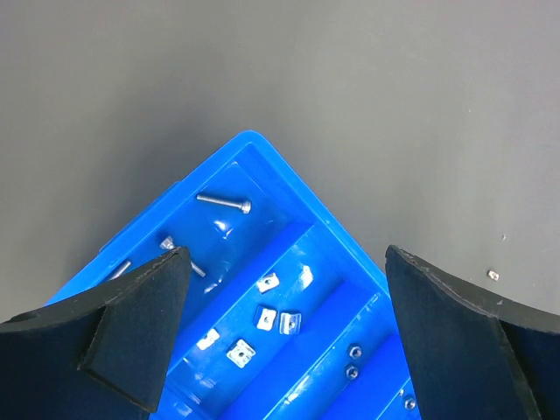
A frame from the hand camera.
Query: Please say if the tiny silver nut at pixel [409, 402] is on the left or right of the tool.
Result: Should be right.
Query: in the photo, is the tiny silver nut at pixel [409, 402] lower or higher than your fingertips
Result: The tiny silver nut at pixel [409, 402] is lower in the photo.
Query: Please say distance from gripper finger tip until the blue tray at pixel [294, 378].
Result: That's about 0.191 meters.
